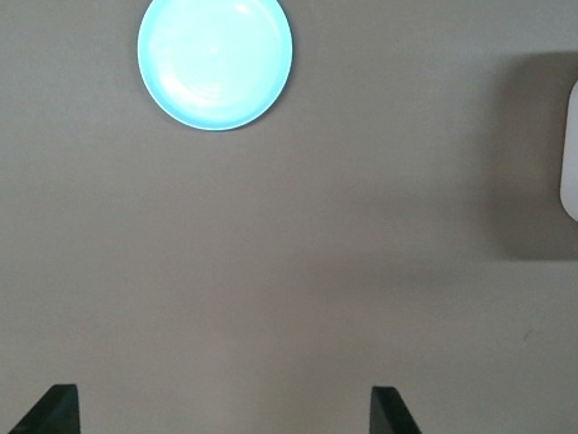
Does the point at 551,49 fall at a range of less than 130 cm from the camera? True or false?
True

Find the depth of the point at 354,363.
In camera coordinates, the point at 354,363 has a depth of 67.7 cm.

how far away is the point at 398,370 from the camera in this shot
Seen from the camera, the point at 398,370 lies at a depth of 68.1 cm.

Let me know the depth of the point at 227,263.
The point at 227,263 lies at roughly 64.8 cm from the camera.

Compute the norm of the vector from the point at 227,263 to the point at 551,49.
The distance from the point at 227,263 to the point at 551,49 is 47.7 cm.

